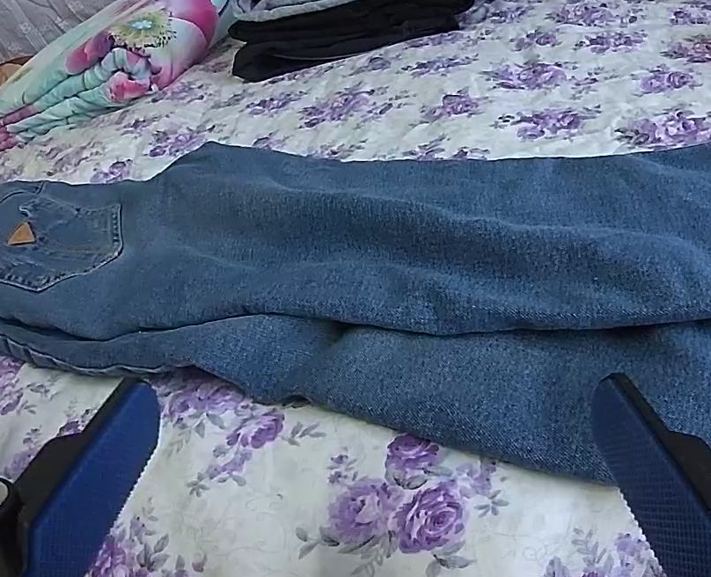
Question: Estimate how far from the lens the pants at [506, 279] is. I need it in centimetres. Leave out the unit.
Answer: 20.3

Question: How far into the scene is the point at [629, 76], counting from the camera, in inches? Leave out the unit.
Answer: 13.5

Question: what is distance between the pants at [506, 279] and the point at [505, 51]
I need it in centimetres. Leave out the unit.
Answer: 33.2

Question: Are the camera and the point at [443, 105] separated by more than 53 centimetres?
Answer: No

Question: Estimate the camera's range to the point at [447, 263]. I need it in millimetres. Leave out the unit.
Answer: 217

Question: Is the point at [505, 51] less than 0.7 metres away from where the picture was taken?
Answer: Yes

